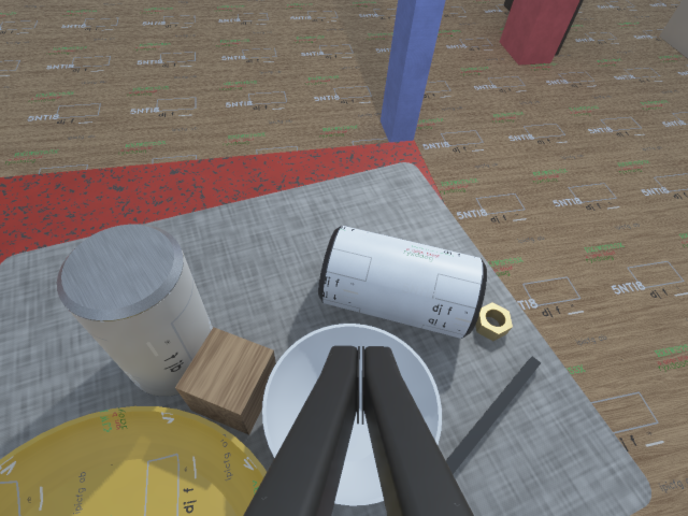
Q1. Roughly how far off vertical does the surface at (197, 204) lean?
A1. roughly 90 degrees

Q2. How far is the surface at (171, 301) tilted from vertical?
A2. roughly 0 degrees

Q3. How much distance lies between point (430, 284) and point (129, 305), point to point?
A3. roughly 8 inches

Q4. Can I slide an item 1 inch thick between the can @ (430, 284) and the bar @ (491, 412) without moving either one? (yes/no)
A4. yes

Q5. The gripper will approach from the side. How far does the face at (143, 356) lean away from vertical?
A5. roughly 0 degrees

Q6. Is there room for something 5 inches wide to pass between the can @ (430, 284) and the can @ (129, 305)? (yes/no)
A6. no

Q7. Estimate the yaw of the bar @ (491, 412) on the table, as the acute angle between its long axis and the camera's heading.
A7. roughly 41 degrees

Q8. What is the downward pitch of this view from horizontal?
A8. roughly 53 degrees

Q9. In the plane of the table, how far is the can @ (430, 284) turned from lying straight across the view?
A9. roughly 15 degrees

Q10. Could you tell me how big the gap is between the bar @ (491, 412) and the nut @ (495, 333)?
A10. roughly 1 inch

